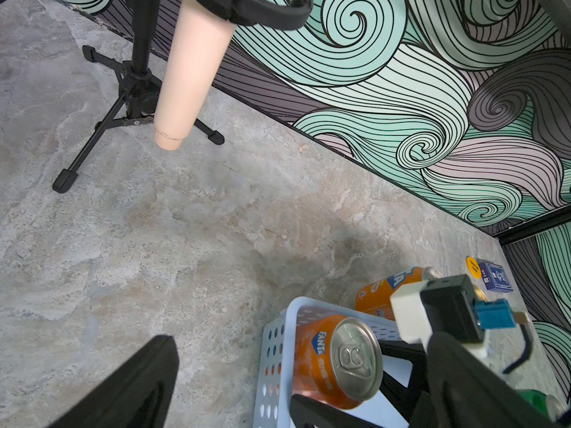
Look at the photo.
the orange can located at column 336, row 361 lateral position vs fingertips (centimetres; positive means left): -2.7
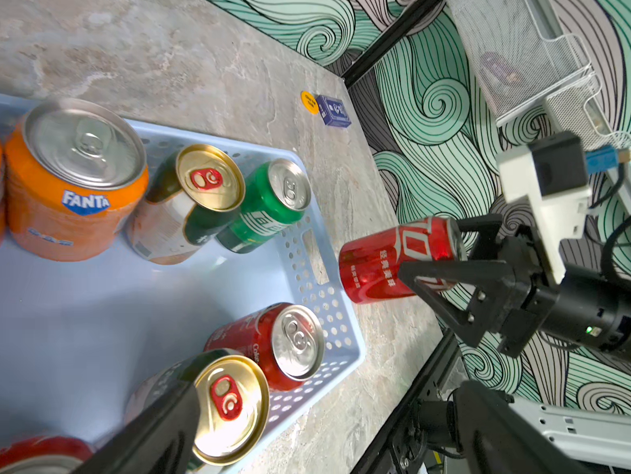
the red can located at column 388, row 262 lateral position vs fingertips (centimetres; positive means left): -5.7
